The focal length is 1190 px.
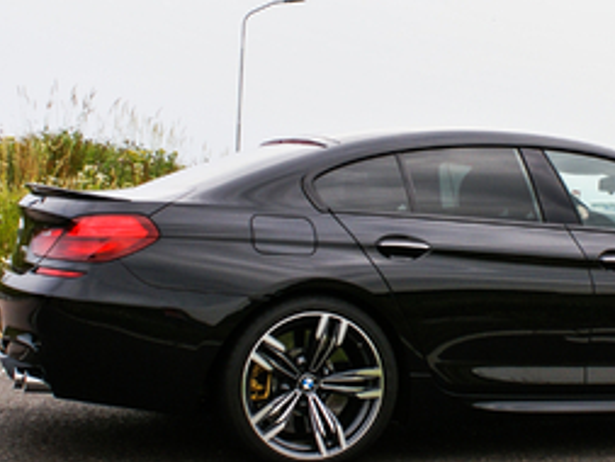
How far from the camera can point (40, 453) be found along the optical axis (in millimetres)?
5279

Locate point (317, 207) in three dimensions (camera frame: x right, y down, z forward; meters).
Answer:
(0.04, -0.10, 4.95)

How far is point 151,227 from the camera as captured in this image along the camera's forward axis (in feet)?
15.7

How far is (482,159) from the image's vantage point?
5.24 m

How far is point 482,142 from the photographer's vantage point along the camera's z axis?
527 centimetres

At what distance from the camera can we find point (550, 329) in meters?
5.06

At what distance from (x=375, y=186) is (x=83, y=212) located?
119 centimetres

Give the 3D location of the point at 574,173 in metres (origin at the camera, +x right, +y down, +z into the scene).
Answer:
(1.23, -0.26, 5.35)

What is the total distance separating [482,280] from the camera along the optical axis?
4.98m

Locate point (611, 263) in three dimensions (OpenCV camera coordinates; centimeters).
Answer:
(135, 15, 517)

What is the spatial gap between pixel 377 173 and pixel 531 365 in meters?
1.06

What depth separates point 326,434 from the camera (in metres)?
4.87

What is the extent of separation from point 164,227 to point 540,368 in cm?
170

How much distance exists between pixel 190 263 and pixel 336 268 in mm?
570

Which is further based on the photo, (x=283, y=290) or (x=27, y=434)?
(x=27, y=434)

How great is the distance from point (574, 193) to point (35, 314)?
7.77 ft

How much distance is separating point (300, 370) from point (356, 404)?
305mm

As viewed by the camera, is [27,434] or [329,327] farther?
[27,434]

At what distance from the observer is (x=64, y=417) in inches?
241

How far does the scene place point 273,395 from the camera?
15.7 ft
